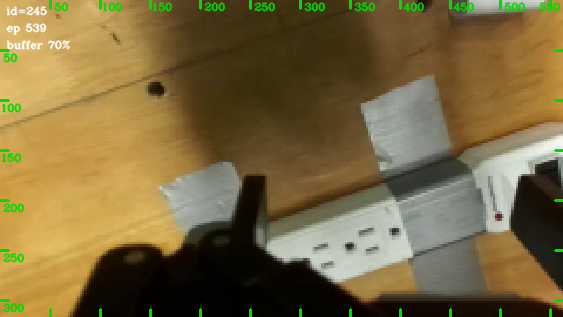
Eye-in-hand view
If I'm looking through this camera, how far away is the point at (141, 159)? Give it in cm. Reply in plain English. The z-distance from the camera to the point at (141, 159) is 27.5 centimeters.
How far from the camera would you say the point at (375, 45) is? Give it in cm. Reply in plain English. Along the camera's viewing axis, the point at (375, 45) is 25.5 centimeters out.
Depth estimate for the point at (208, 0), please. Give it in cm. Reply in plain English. The distance from the camera to the point at (208, 0) is 24.9 centimeters.
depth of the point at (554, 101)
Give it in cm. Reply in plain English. The point at (554, 101) has a depth from the camera of 26.5 centimeters.
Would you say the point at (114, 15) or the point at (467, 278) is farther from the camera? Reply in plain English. In terms of distance to the camera, between the point at (114, 15) and the point at (467, 278) the larger belongs to the point at (467, 278).
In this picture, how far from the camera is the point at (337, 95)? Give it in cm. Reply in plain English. The distance from the camera to the point at (337, 95) comes out to 26.4 centimeters.
